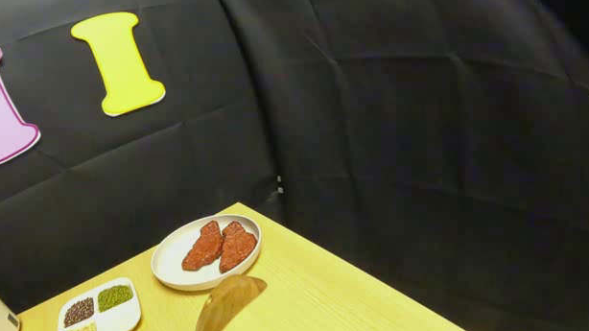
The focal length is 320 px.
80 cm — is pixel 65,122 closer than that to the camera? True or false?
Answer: true
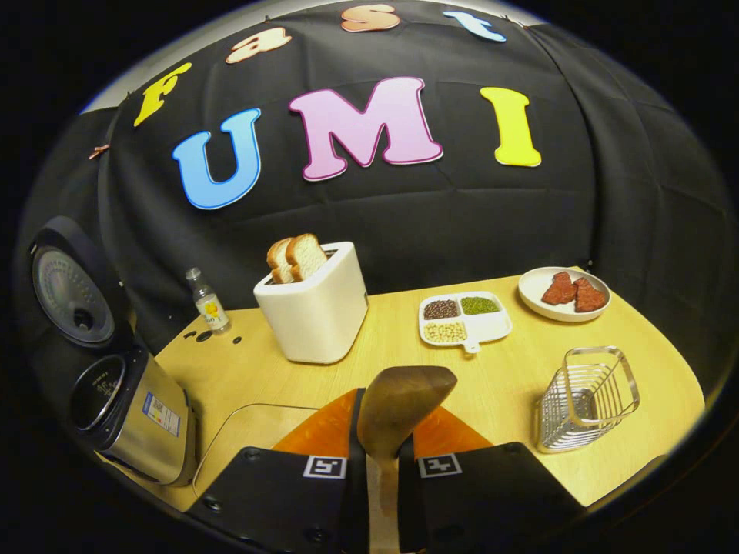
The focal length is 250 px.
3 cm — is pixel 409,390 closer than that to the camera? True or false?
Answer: false
